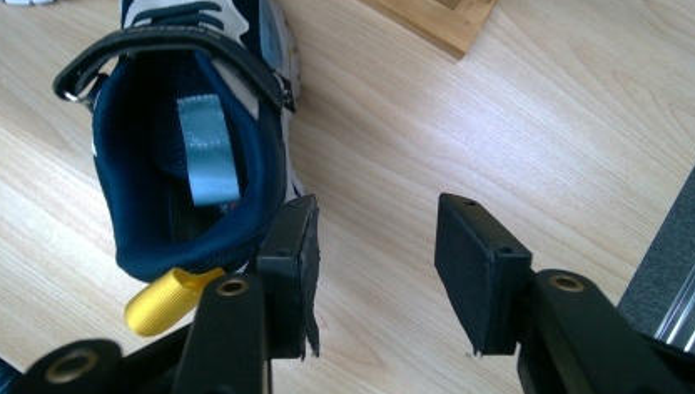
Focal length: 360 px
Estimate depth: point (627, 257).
221 mm
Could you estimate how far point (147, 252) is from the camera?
121 mm
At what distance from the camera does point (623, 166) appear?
227 mm
